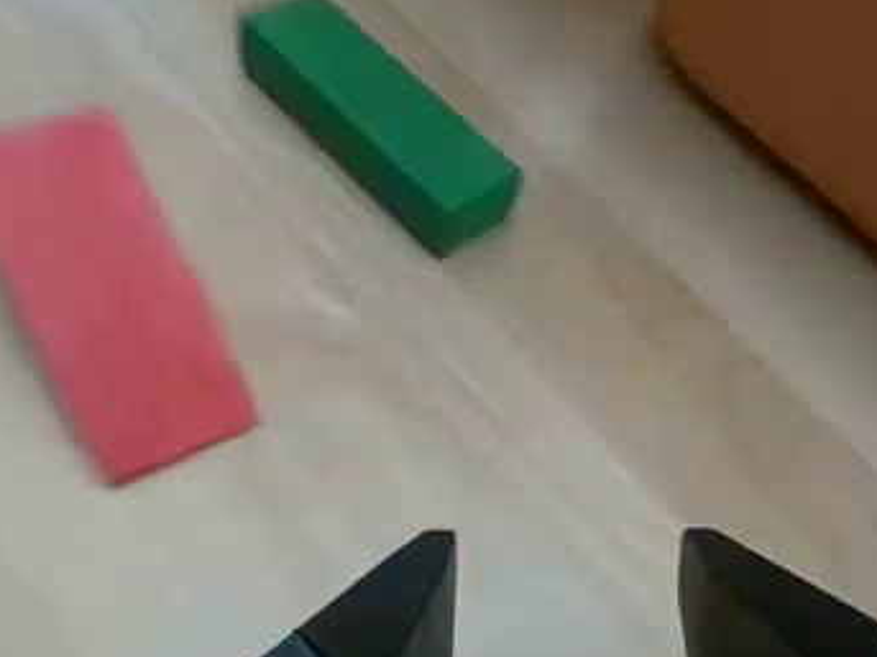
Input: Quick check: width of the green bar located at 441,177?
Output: 26 millimetres
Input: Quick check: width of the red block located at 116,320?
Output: 29 millimetres
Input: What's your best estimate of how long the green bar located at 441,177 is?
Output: 76 millimetres
